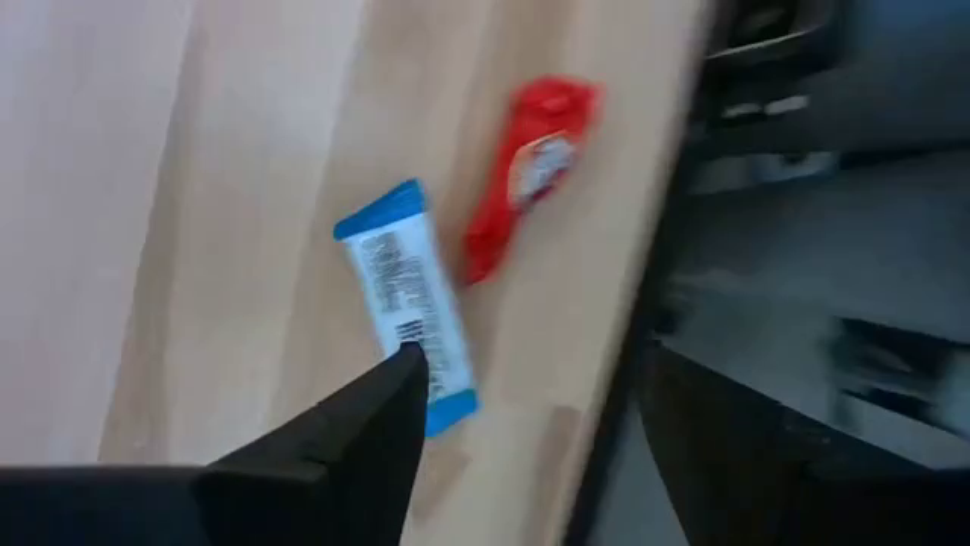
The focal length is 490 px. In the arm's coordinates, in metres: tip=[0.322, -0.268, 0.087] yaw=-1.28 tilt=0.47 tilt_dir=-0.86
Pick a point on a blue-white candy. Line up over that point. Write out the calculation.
Blue-white candy: at (405, 328)
Spot straight below the gripper: (424, 298)
Error right in the image ≈ -0.008 m
Error up in the image ≈ -0.011 m
Image right, in the arm's axes = (cos(yaw), sin(yaw)) = (cos(-1.28), sin(-1.28)) = (0.287, -0.958)
Image up, in the arm's axes = (-sin(yaw), cos(yaw)) = (0.958, 0.287)
Move = error right · image right + error up · image up = -0.008 · (0.287, -0.958) + (-0.011) · (0.958, 0.287) = (-0.013, 0.005) m
Goal = tip + move = (0.322, -0.268) + (-0.013, 0.005) = (0.309, -0.263) m
Length of the move = √((-0.013)² + 0.005²) = 0.014 m
Already lined up (within 0.02 m)? 0.014 < 0.02, so yes
